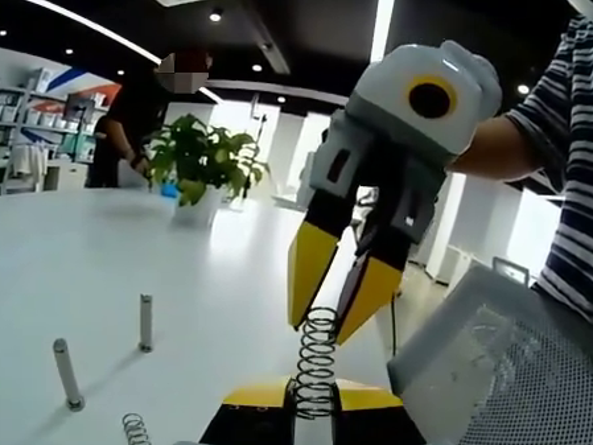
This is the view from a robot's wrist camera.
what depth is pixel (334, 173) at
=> 14.9 cm
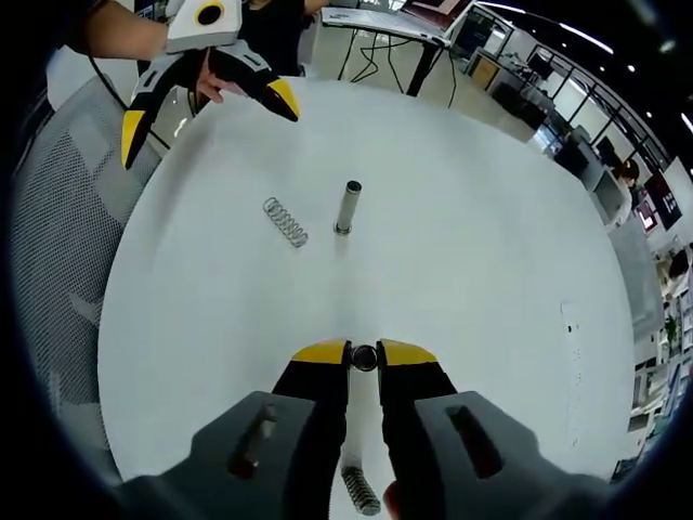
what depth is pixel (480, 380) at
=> 16.7 cm
